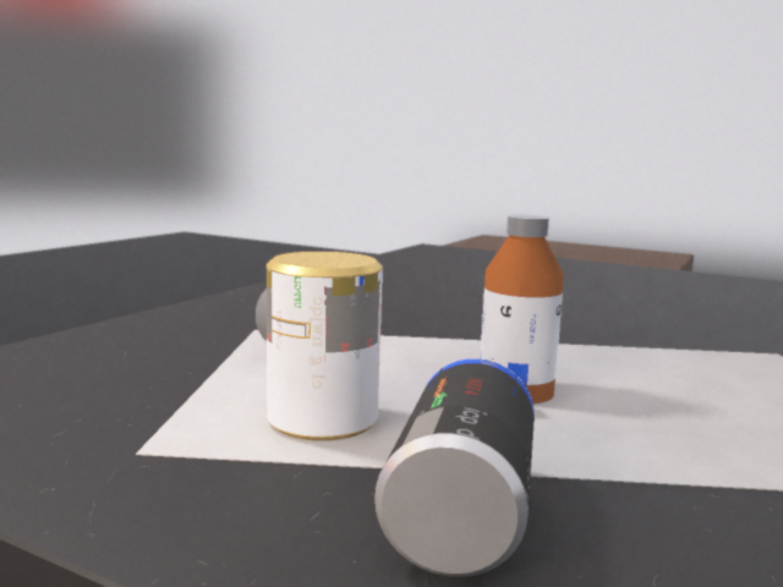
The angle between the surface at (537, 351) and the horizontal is 90 deg.
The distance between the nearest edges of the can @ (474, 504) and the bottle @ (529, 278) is 10.9 centimetres.
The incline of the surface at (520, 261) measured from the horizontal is 59 deg.
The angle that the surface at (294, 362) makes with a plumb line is 0 deg.
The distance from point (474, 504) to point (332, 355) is 16.2 centimetres.
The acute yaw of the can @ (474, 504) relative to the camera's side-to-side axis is 78 deg.
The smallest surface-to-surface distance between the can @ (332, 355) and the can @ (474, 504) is 4.6 centimetres.
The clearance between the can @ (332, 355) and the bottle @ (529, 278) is 9.4 centimetres.
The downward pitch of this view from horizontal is 12 deg.
